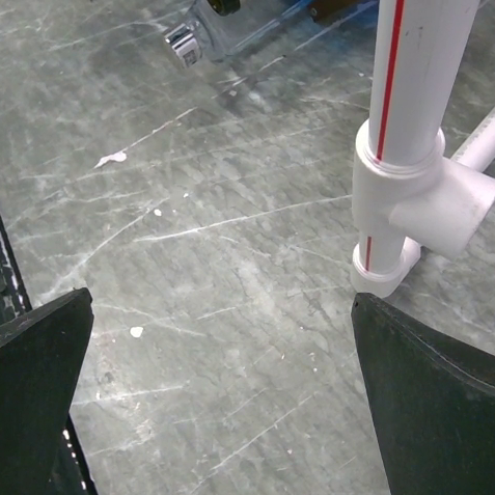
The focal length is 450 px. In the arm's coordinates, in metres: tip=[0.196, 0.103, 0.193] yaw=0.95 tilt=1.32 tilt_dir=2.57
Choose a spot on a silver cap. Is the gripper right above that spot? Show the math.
Silver cap: pixel (181, 42)
Going straight down, the gripper lands at: (281, 386)
Gap right in the image ≈ -0.062 m
Gap up in the image ≈ 0.263 m
Image right, in the arm's axes = (cos(yaw), sin(yaw)) = (cos(0.95), sin(0.95)) = (0.582, 0.813)
Image up, in the arm's axes = (-sin(yaw), cos(yaw)) = (-0.813, 0.582)
Move = gap right * image right + gap up * image up = -0.062 * (0.582, 0.813) + 0.263 * (-0.813, 0.582) = (-0.250, 0.103) m
New position = tip + move = (0.196, 0.103) + (-0.250, 0.103) = (-0.054, 0.206) m
Length of the move = sqrt((-0.250)^2 + 0.103^2) = 0.270 m
Lined up (within 0.02 m)? 0.270 >= 0.02, so no
